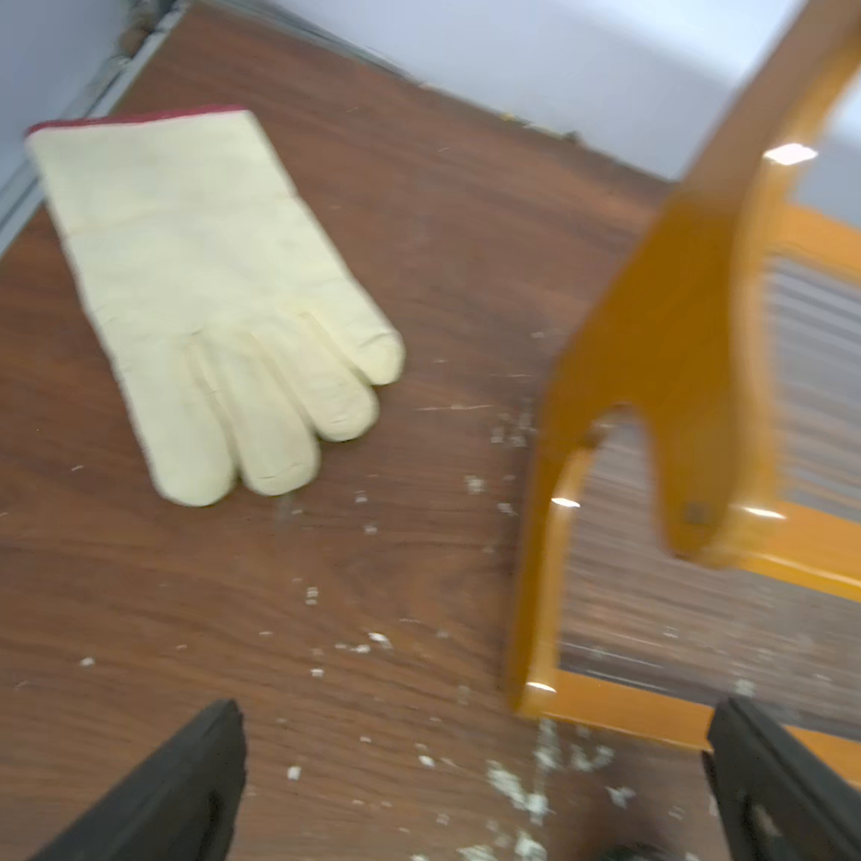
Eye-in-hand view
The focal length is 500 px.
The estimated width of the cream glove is 13.9 centimetres.
